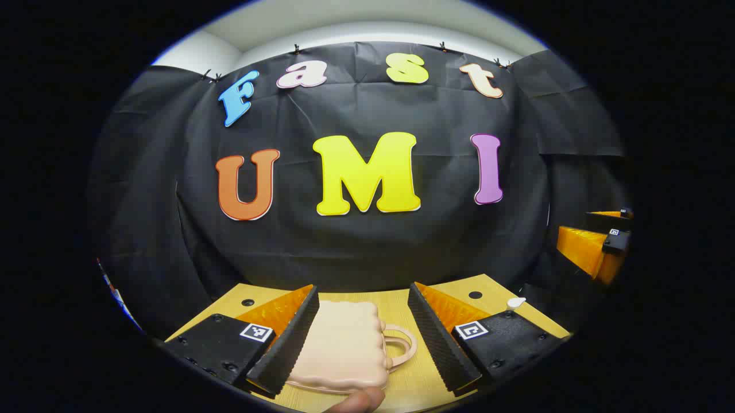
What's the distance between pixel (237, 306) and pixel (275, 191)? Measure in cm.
approximately 47.9 cm
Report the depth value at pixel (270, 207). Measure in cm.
approximately 54.3 cm
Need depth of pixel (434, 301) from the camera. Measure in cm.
approximately 10.5 cm
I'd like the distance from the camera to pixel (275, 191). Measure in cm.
approximately 53.6 cm
